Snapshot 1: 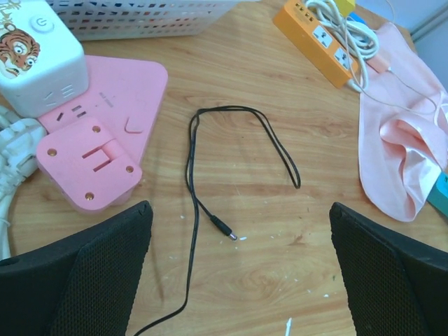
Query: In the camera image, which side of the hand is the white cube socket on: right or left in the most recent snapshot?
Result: Left
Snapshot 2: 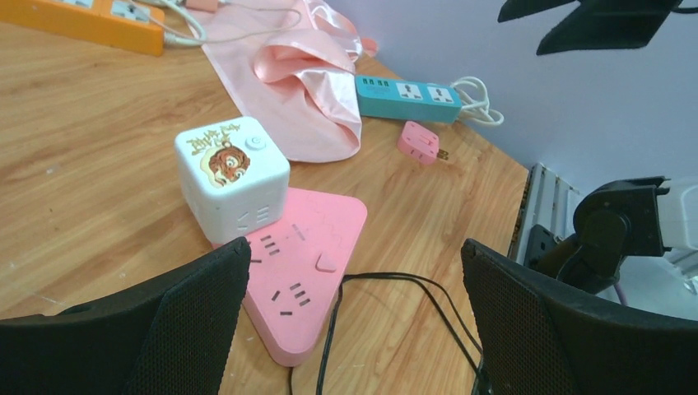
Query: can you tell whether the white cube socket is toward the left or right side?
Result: Left
